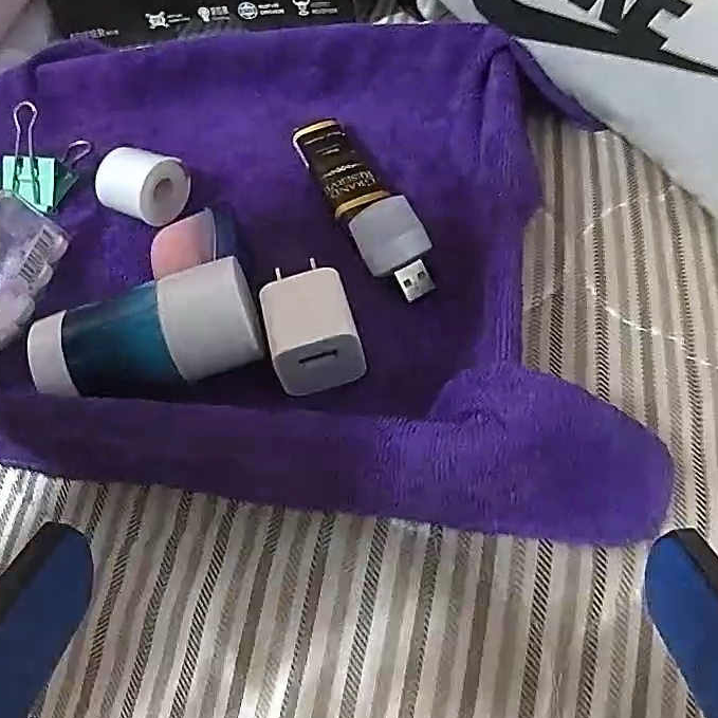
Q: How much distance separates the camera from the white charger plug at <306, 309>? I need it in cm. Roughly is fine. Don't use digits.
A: Twenty centimetres.
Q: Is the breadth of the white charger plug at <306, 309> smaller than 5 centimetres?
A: Yes.
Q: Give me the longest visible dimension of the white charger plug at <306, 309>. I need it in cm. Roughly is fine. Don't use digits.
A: Four centimetres.
